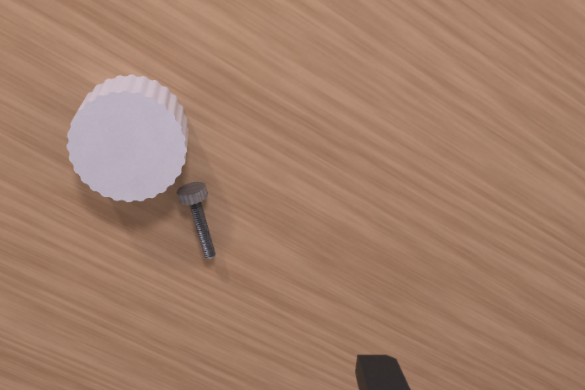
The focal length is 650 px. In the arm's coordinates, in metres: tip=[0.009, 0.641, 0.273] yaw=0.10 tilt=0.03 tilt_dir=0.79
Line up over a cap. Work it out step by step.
Cap: pixel (129, 138)
Where the gripper would land: (191, 55)
Gap right in the picture ≈ -0.026 m
Gap up in the picture ≈ -0.030 m
Picture right, in the arm's axes = (cos(yaw), sin(yaw)) = (cos(0.10), sin(0.10)) = (0.995, 0.100)
Picture up, in the arm's axes = (-sin(yaw), cos(yaw)) = (-0.100, 0.995)
Move = gap right * picture right + gap up * picture up = -0.026 * (0.995, 0.100) + (-0.030) * (-0.100, 0.995) = (-0.023, -0.032) m
New position = tip + move = (0.009, 0.641) + (-0.023, -0.032) = (-0.014, 0.609) m
Length of the move = sqrt((-0.023)^2 + (-0.032)^2) = 0.039 m
Already lined up (within 0.02 m)? 0.039 >= 0.02, so no
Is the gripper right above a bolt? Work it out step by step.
Bolt: pixel (194, 199)
Where the gripper would land: (191, 55)
Gap right in the picture ≈ 0.001 m
Gap up in the picture ≈ -0.064 m
Picture right, in the arm's axes = (cos(yaw), sin(yaw)) = (cos(0.10), sin(0.10)) = (0.995, 0.100)
Picture up, in the arm's axes = (-sin(yaw), cos(yaw)) = (-0.100, 0.995)
Move = gap right * picture right + gap up * picture up = 0.001 * (0.995, 0.100) + (-0.064) * (-0.100, 0.995) = (0.007, -0.064) m
New position = tip + move = (0.009, 0.641) + (0.007, -0.064) = (0.016, 0.577) m
Length of the move = sqrt(0.007^2 + (-0.064)^2) = 0.064 m
Lined up (within 0.02 m)? 0.064 >= 0.02, so no
